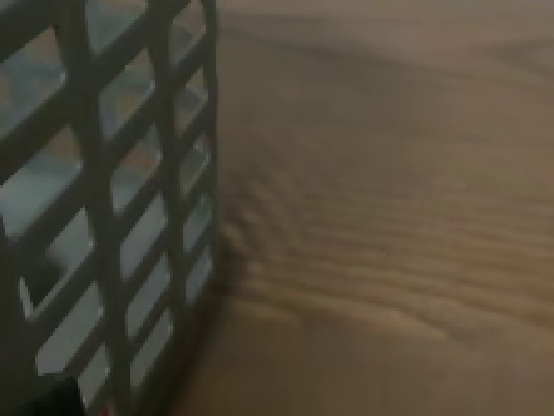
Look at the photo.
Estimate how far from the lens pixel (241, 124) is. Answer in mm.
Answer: Around 470 mm.
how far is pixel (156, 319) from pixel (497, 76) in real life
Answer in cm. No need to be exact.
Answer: That's roughly 29 cm.
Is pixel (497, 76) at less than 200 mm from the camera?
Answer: Nope
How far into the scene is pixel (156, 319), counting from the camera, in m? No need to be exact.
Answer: Maybe 0.29 m.
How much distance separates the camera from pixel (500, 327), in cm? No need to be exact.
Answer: 33 cm, roughly.
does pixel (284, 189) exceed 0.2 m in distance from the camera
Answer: Yep
